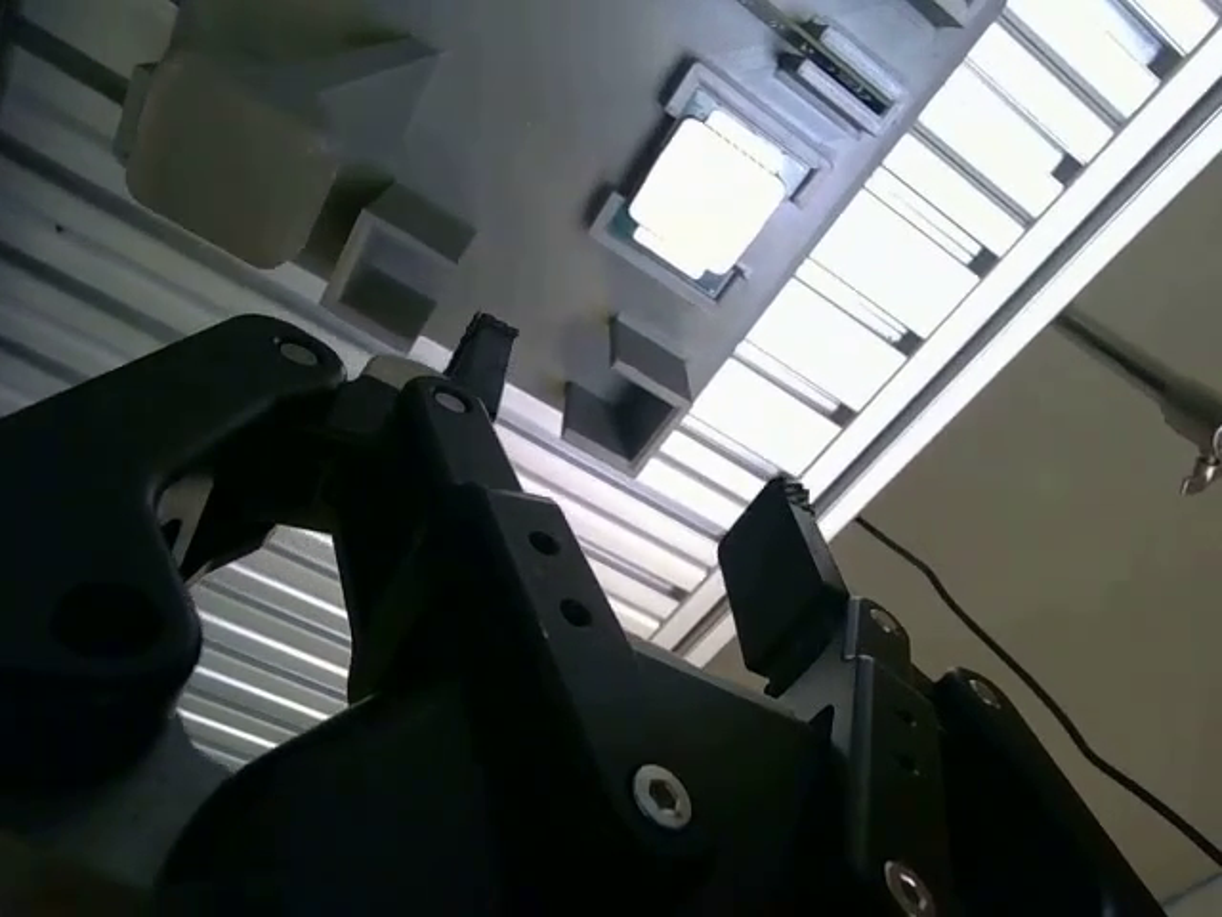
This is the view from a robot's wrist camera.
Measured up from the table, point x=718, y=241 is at 1.9 cm.
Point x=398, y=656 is 21.4 cm above the table.
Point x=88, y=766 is 24.1 cm above the table.
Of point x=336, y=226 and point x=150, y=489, point x=336, y=226 is lower.
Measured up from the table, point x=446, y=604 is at 21.4 cm.
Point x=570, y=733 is 23.5 cm above the table.
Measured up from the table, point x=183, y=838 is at 24.4 cm.
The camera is 27.5 cm above the table.
